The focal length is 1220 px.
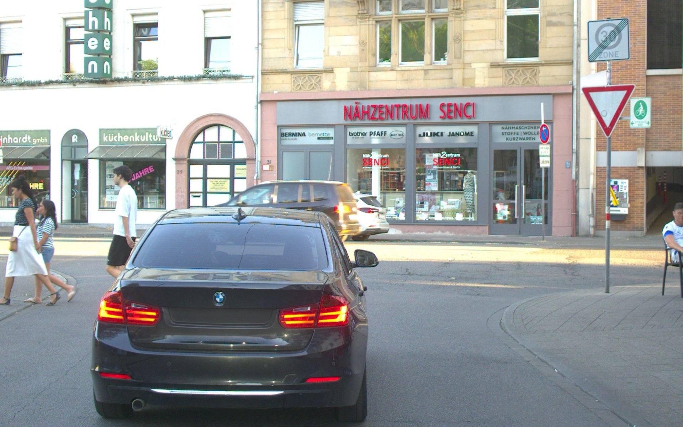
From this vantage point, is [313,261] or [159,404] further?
[313,261]

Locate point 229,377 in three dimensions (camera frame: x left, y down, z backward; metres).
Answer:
(0.63, 0.96, -7.00)

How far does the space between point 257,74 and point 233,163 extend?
3.16 meters

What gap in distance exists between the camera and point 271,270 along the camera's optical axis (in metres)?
7.46

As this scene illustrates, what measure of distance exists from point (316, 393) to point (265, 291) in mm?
660

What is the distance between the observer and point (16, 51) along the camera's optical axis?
45175mm

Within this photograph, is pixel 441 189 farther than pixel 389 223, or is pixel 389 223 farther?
pixel 441 189

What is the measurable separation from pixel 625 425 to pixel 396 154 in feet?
103

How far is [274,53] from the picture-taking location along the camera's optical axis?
41113 millimetres

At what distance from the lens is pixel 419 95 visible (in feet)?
128

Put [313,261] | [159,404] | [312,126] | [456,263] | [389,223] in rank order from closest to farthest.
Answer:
[159,404] → [313,261] → [456,263] → [389,223] → [312,126]

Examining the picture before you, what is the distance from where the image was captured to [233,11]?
41925 mm

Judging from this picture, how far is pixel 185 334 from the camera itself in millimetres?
7086

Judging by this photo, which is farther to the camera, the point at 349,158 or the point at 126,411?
the point at 349,158

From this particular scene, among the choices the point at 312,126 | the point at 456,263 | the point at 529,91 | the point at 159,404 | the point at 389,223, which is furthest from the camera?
the point at 312,126

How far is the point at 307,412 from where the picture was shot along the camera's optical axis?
709 cm

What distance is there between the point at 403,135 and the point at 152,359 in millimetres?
32709

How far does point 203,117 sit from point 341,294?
35.3 m

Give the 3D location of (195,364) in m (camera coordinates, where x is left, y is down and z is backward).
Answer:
(0.84, 0.89, -7.08)

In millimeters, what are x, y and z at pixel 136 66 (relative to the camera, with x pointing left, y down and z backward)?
(7179, -5027, -43079)

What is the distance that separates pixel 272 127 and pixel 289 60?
231cm

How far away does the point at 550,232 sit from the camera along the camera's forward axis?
124 feet

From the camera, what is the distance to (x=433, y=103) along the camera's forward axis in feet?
128
